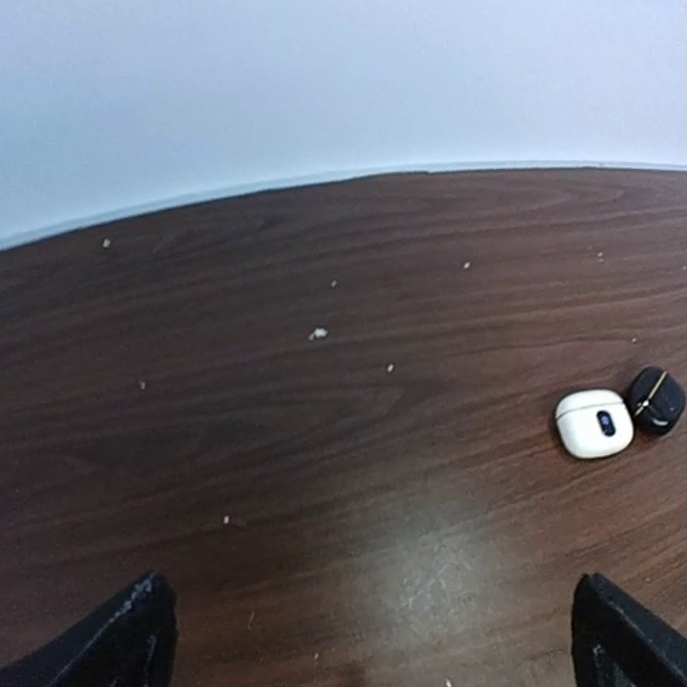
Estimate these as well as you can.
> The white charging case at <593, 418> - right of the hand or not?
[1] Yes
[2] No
1
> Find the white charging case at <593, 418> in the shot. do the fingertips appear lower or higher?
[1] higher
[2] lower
2
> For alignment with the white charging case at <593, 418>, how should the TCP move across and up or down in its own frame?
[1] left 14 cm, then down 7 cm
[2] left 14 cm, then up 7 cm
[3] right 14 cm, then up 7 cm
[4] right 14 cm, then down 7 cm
4
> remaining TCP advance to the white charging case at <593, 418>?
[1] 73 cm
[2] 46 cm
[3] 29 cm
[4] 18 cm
4
